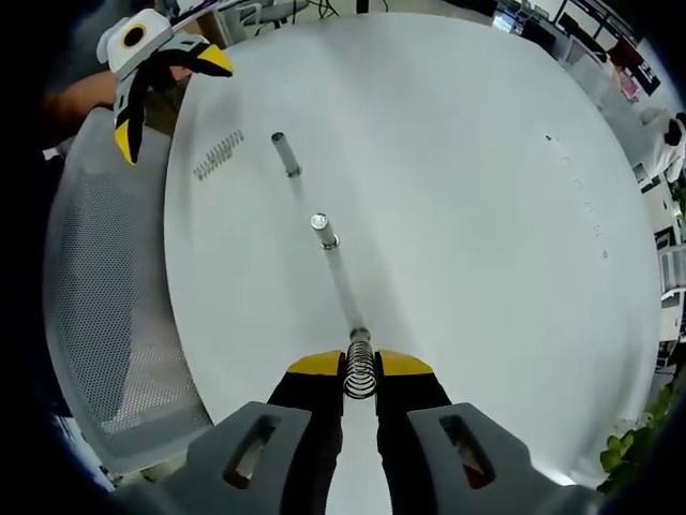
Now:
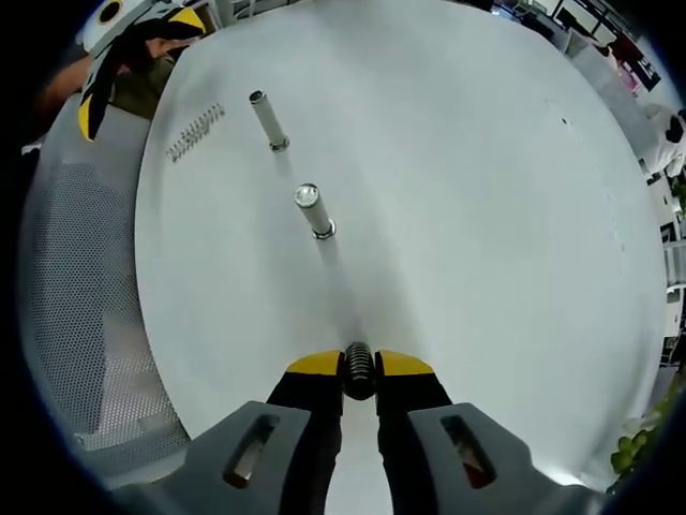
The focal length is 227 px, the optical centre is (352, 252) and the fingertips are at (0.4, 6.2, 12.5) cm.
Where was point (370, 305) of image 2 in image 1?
[371, 308]
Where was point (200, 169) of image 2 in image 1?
[226, 189]
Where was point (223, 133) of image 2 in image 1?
[244, 157]
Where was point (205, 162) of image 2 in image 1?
[230, 183]
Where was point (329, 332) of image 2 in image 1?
[336, 329]
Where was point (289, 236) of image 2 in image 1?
[301, 250]
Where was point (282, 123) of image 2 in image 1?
[296, 154]
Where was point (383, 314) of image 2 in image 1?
[383, 317]
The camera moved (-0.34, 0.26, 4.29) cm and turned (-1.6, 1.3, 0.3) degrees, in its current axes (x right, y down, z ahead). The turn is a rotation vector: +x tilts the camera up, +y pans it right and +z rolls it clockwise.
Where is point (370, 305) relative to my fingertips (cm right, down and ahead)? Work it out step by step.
Match in image 1: (371, 308)
Lens distortion: too large to triangulate
Depth ≈ 14.2 cm
Right of the camera = (x − centre x) × depth / focal length = (370 − 352) × 14.2 / 227 = 1.1 cm
Down from the camera = (y − centre y) × depth / focal length = (305 − 252) × 14.2 / 227 = 3.3 cm
Offset = (right, down, depth) − fingertips = (1.1, 3.3, 14.2) − (0.4, 6.2, 12.5) = (0.7, -2.9, 1.7) cm
Would closing now pinch that exact spot? no
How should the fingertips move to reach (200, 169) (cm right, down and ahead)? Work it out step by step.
Match in image 1: (226, 189)
Lens distortion: too large to triangulate
Depth ≈ 16.5 cm
Right of the camera ≈ -14.0 cm
Down from the camera ≈ -7.7 cm
Offset = (right, down, depth) − fingertips = (-14.0, -7.7, 16.5) − (0.4, 6.2, 12.5) = (-14.4, -13.9, 4.0) cm
Would closing now pinch that exact spot? no
